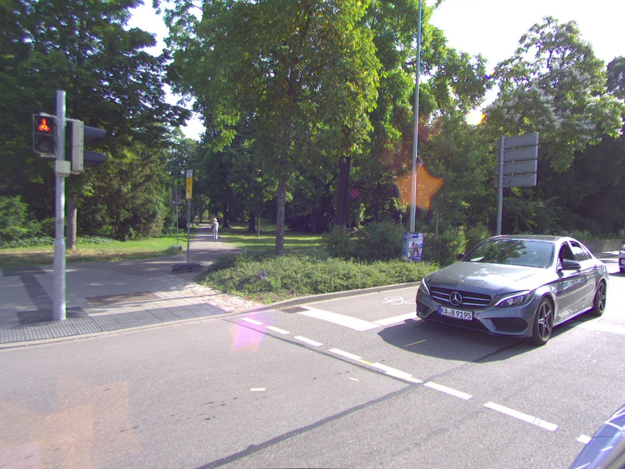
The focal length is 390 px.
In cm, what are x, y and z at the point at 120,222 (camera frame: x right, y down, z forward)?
(-1158, -70, 2316)

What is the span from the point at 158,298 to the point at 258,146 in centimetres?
638

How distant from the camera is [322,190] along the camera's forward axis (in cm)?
5060

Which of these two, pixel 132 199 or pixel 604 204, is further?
pixel 604 204

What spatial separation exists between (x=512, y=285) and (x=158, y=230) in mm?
24214

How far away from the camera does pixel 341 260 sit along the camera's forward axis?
1103 cm

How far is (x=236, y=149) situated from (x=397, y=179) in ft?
60.5

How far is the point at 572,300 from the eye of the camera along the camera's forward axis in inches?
239

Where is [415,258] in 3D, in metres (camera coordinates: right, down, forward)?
(3.21, 0.73, 12.21)

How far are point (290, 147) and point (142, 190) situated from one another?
14.3 meters

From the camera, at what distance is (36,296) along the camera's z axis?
24.6ft

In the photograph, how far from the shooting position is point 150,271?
11248mm

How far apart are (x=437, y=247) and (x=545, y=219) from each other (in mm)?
11723

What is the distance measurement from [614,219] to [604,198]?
23.5ft

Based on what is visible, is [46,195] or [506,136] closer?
[506,136]

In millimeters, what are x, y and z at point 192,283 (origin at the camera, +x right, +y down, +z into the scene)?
(-2961, 1156, 9498)

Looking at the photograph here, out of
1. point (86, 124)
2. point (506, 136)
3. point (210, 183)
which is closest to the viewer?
point (86, 124)

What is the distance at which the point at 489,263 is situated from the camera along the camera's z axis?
248 inches

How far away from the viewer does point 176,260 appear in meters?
13.8

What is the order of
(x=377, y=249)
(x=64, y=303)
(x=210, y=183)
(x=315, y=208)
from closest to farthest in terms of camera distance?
(x=64, y=303)
(x=377, y=249)
(x=210, y=183)
(x=315, y=208)

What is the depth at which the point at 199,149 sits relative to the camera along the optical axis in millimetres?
53463

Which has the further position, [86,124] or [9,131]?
[9,131]

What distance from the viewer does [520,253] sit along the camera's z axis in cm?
802
